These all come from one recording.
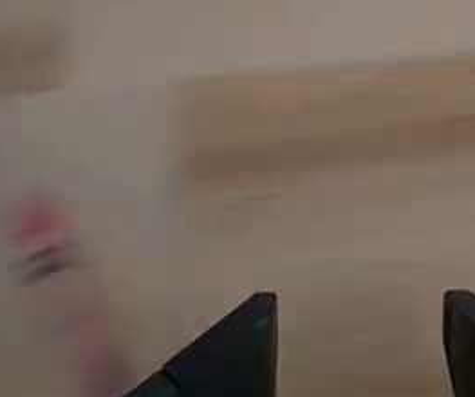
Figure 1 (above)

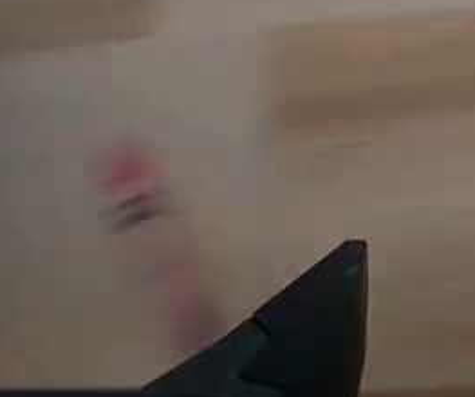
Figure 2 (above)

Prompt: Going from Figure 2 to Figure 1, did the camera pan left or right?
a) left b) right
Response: b

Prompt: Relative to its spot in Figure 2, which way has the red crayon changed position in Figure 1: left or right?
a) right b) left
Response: b

